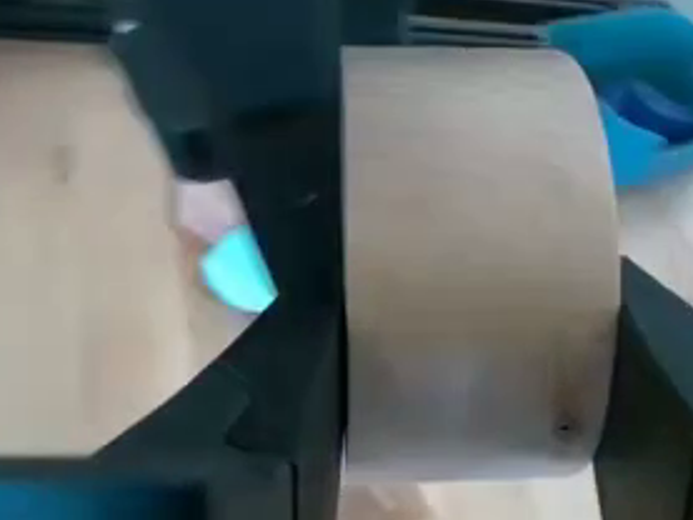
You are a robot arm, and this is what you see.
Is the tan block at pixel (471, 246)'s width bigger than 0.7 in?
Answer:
yep
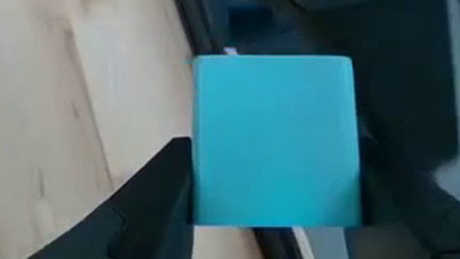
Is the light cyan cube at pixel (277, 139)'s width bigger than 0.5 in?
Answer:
yep
